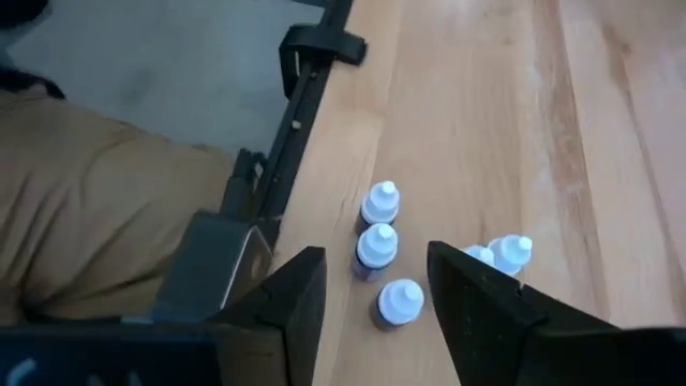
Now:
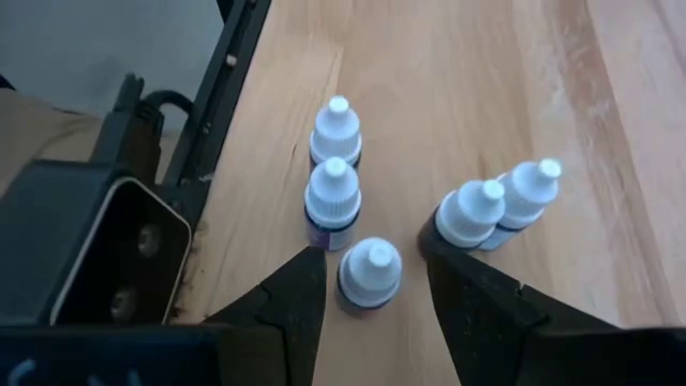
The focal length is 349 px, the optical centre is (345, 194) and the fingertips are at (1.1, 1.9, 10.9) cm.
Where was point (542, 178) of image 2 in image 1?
[520, 249]
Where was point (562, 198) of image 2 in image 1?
[540, 256]
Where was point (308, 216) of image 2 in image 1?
[357, 257]
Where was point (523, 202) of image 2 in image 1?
[507, 263]
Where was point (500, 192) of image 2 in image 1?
[491, 257]
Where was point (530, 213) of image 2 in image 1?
[511, 270]
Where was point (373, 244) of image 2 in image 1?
[407, 285]
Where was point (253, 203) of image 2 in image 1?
[311, 240]
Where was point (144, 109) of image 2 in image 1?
[247, 173]
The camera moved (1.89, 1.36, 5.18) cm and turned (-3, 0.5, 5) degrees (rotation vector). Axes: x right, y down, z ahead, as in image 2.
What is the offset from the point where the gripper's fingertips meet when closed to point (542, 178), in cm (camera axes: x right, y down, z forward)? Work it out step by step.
Match in image 1: (520, 249)
Lens distortion: small
Without the rotation = (520, 249) rotated by (3, -0.5, -5) degrees = (519, 215)
Shift in y = 215 - 178 = 37 px
Pixels from centre = 215 - 194 = 21 px
Depth = (focal length * move down - pixels from centre * move ahead) / shift = (349 * 1.36 - 21 * 5.18) / 37 = (474.64 - 108.78) / 37 = 365.86 / 37 = 9.9 cm
Right of the camera = (x - centre x) * depth / focal length = (542 - 345) * 9.9 / 349 = 5.6 cm
Down from the camera = (y - centre y) * depth / focal length = (178 - 194) * 9.9 / 349 = -0.5 cm
Offset = (right, down, depth) - fingertips = (5.6, -0.5, 9.9) - (1.1, 1.9, 10.9) = (4.5, -2.4, -1.0) cm
Between the fingers? no
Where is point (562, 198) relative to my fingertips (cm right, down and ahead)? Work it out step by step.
Match in image 1: (540, 256)
Lens distortion: small
Without the rotation = (540, 256) rotated by (3, -0.5, -5) degrees = (539, 220)
Shift in x = 539 - 562 = -23 px
Pixels from centre = 539 - 345 = 194 px
Depth = (focal length * move right - pixels from centre * move ahead) / shift = (349 * 1.89 - 194 * 5.18) / (-23) = (659.61 - 1004.92) / (-23) = -345.31 / (-23) = 15.0 cm
Right of the camera = (x - centre x) * depth / focal length = (562 - 345) * 15.0 / 349 = 9.3 cm
Down from the camera = (y - centre y) * depth / focal length = (198 - 194) * 15.0 / 349 = 0.2 cm
Offset = (right, down, depth) - fingertips = (9.3, 0.2, 15.0) - (1.1, 1.9, 10.9) = (8.2, -1.7, 4.1) cm
Between the fingers? no
